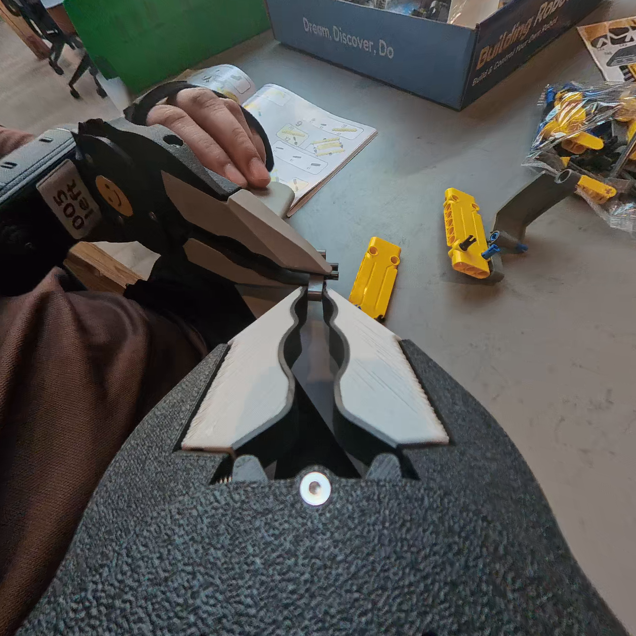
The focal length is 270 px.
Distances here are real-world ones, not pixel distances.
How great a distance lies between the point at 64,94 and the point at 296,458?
4.008 m

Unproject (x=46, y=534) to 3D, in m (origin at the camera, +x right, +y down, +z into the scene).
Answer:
(-0.136, 0.109, 0.134)

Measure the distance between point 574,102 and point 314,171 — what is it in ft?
0.636

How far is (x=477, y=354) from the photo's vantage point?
0.154 metres

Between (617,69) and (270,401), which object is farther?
(617,69)

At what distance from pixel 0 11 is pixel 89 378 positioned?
5002 millimetres

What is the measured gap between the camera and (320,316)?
186 millimetres

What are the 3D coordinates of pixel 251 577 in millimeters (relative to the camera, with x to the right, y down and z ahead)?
(-10, 40, 41)

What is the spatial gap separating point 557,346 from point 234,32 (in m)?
0.577

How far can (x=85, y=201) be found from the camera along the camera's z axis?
0.168 metres

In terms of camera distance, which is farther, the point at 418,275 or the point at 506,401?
the point at 418,275

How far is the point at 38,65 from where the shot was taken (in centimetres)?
304.6

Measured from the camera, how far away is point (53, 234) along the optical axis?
151 mm

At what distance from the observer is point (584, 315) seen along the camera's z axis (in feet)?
0.496

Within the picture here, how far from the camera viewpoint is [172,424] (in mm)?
68

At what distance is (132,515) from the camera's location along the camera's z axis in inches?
2.01

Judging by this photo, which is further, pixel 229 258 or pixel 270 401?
pixel 229 258
